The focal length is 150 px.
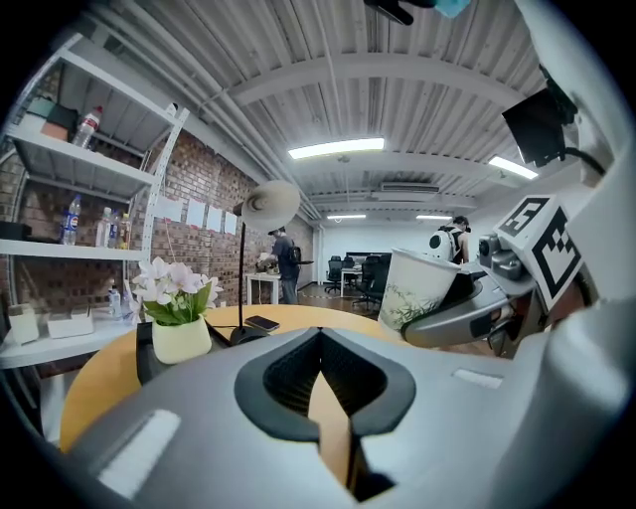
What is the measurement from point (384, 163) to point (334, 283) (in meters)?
3.685

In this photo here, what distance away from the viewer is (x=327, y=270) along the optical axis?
5.077 m

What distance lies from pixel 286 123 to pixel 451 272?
8.398 ft

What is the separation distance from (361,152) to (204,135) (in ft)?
7.818

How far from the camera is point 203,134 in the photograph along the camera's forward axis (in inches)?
48.07

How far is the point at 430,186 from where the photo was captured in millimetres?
2665

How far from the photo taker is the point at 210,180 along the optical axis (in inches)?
57.71

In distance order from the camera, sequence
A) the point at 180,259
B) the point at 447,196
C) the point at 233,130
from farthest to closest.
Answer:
the point at 447,196 → the point at 233,130 → the point at 180,259

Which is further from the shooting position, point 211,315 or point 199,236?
point 199,236

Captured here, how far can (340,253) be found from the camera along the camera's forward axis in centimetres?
512.8

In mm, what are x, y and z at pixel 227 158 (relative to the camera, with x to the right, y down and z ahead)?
(-1215, -1303, 1660)

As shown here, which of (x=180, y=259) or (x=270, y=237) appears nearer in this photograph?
(x=180, y=259)

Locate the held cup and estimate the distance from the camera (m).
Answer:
(427, 287), 0.105 m

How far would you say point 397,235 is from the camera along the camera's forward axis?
14.999ft

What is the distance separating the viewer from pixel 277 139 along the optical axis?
205.0 cm

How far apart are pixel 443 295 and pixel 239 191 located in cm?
246.0

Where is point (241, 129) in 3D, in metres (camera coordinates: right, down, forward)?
(-0.939, -1.576, 1.454)

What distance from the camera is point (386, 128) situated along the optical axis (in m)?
1.691
